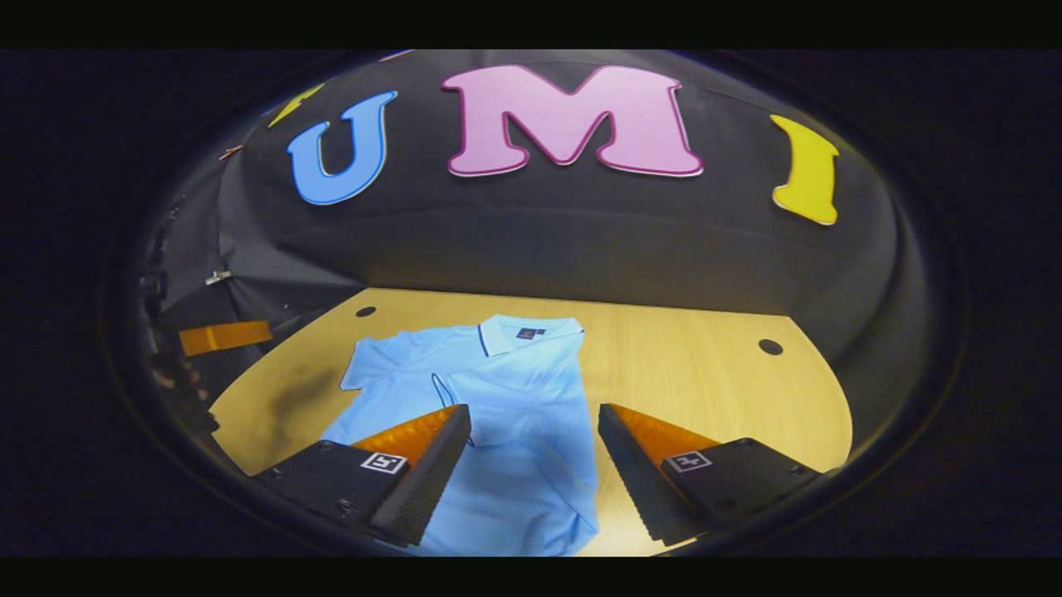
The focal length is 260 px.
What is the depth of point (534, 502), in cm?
19.6
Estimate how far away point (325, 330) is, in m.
0.509
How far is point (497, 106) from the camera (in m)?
0.274
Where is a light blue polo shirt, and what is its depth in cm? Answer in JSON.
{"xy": [495, 366], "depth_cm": 39.0}
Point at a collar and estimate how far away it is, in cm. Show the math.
Location: (499, 330)
Endpoints: (480, 339), (566, 317)
Size in pixels = √((566 − 480)² + (339 − 317)²) = 89 px
True size ≈ 16.7 cm
Distance from the camera = focal length × true size ÷ size in pixels = 260 × 16.7 ÷ 89 = 48.8 cm
